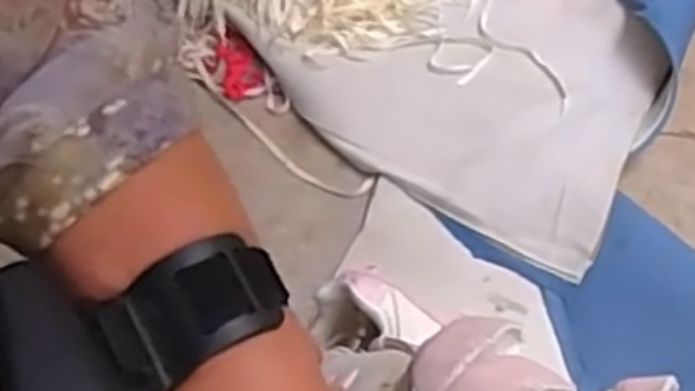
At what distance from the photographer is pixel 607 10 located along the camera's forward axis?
44.27 inches

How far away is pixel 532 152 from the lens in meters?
0.995

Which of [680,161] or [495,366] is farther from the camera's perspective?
[680,161]

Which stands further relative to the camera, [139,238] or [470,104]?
[470,104]

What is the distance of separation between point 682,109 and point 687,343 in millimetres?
341

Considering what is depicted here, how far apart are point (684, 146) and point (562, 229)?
233 mm

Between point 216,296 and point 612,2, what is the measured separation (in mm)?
946

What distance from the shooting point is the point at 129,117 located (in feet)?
1.040

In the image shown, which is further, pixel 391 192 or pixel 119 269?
pixel 391 192

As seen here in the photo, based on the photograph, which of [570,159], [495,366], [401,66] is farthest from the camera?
[401,66]

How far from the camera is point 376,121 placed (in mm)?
1049

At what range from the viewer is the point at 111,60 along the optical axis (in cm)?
31.3

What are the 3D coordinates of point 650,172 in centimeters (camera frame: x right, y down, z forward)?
(34.2, -2.4, 102.0)

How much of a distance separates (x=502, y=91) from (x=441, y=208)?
18.4cm

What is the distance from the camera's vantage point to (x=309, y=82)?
1.082 meters

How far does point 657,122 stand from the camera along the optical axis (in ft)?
3.316

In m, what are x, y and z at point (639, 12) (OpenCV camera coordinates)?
(0.352, -0.221, 1.083)

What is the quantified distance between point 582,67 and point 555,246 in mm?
260

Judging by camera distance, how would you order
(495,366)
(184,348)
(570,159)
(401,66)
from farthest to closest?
1. (401,66)
2. (570,159)
3. (495,366)
4. (184,348)

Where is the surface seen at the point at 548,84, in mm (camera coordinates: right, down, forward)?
(237, -130, 1073)

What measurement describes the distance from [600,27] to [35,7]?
36.11 inches

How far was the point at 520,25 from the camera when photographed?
1148 mm

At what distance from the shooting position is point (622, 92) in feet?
3.399
